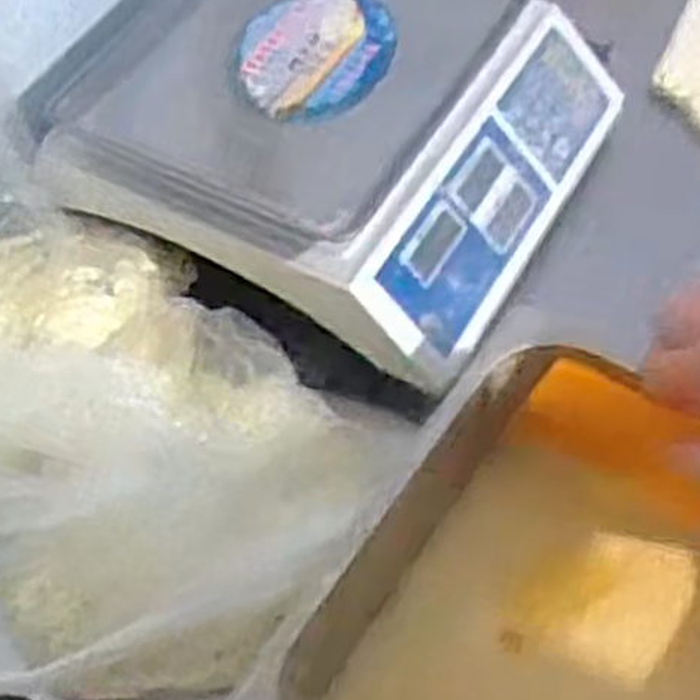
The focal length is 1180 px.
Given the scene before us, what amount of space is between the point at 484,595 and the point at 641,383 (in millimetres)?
163

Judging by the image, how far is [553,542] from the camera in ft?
2.31

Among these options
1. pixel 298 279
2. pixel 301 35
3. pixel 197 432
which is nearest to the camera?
pixel 197 432

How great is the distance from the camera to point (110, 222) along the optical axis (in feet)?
2.71

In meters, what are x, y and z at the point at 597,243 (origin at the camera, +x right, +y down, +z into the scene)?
(0.221, -0.095, 1.054)

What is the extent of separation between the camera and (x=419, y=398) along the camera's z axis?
0.80m

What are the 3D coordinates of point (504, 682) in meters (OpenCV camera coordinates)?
(0.094, 0.202, 0.701)

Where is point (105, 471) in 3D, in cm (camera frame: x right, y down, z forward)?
(-12.9, 6.4, 61.7)

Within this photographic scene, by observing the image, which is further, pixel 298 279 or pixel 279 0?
pixel 279 0

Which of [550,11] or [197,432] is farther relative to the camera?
[550,11]

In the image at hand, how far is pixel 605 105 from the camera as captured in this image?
3.082 feet

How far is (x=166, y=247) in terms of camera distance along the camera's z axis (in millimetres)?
825

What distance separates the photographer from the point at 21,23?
3.642ft

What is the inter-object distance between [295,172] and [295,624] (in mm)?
356

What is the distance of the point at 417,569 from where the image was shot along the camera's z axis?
2.309 feet

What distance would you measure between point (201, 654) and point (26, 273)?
301 mm

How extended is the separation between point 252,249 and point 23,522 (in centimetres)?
26.4

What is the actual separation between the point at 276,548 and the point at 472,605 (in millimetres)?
152

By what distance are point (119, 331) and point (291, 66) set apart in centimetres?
22.9

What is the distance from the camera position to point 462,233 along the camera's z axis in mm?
828

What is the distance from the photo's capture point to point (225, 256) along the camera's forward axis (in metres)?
0.80

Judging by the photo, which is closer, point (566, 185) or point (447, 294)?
point (447, 294)

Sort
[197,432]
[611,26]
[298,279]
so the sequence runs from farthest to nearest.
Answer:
[611,26] > [298,279] > [197,432]
